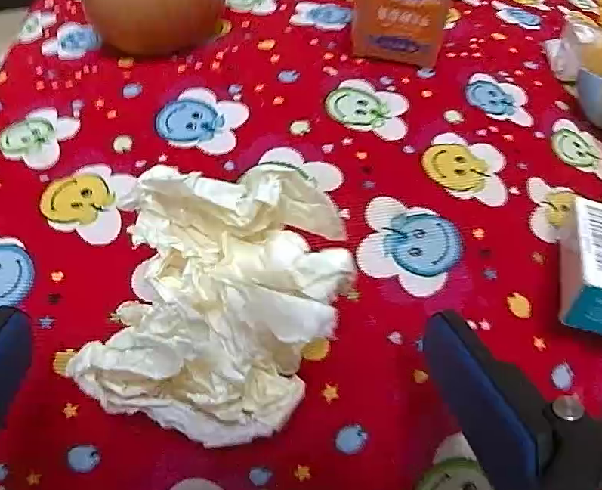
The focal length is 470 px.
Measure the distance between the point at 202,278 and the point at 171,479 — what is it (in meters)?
0.058

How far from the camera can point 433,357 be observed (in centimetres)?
11.3

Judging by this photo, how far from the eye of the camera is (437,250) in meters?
0.157

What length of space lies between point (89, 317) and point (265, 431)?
6.6 cm

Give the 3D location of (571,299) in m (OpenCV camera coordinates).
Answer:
(0.086, 0.020, 0.128)

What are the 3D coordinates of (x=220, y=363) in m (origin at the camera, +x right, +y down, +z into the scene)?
(-0.020, 0.031, 0.116)

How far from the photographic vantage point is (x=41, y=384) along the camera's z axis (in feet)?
0.402

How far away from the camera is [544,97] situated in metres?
0.206

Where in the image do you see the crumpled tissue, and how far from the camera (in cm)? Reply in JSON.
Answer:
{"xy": [219, 308], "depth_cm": 12.0}

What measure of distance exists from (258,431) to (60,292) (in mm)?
79

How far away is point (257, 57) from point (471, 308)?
0.493 feet

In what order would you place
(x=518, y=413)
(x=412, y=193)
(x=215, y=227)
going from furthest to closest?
1. (x=412, y=193)
2. (x=215, y=227)
3. (x=518, y=413)

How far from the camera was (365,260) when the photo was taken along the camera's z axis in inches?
6.07

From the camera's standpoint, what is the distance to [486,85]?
207mm

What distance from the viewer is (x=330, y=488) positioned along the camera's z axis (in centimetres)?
11.5

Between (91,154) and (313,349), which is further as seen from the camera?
(91,154)

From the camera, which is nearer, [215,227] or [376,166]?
[215,227]

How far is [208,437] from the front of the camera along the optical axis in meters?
0.115
